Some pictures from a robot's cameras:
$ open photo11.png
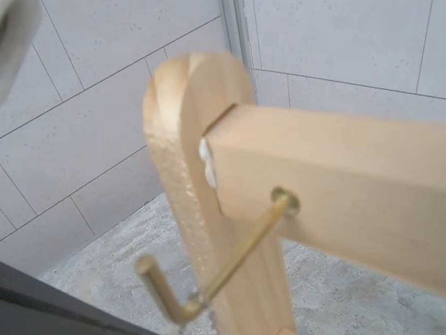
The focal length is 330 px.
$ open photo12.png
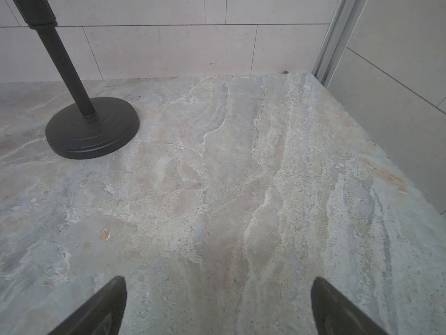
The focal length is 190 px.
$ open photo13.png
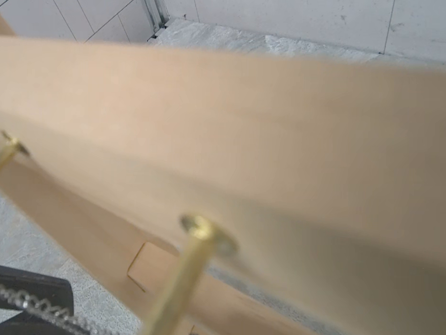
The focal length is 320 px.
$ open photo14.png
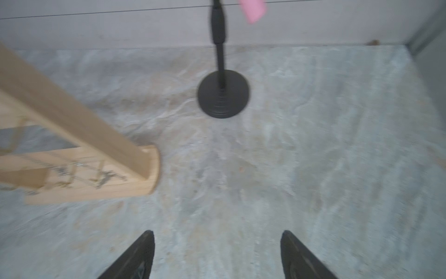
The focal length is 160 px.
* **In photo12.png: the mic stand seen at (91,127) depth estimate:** 0.25 m.
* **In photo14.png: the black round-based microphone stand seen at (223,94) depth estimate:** 0.34 m.
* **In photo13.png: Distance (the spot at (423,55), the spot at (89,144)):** 0.48 m.
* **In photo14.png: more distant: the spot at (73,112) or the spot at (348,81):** The spot at (348,81).
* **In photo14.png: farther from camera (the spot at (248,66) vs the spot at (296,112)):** The spot at (248,66).
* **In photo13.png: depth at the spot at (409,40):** 0.44 m.
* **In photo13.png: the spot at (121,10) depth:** 0.59 m.
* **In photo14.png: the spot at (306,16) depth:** 0.34 m.
